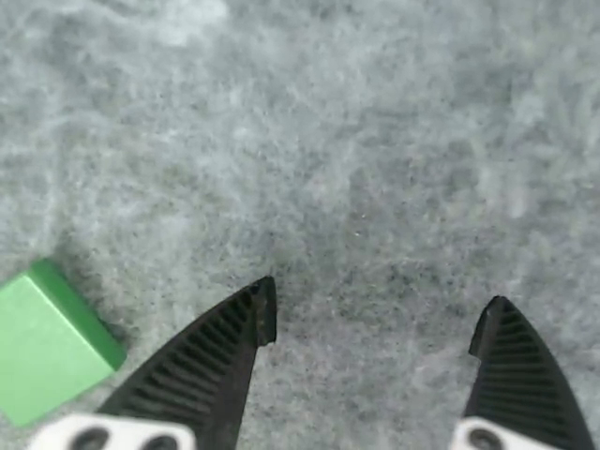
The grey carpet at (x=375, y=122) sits 114 mm from the camera.
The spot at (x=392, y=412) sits 136 mm from the camera.
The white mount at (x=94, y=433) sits 70 mm from the camera.
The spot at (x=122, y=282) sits 121 mm from the camera.
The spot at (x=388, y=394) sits 134 mm from the camera.
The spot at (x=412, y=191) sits 119 mm from the camera.
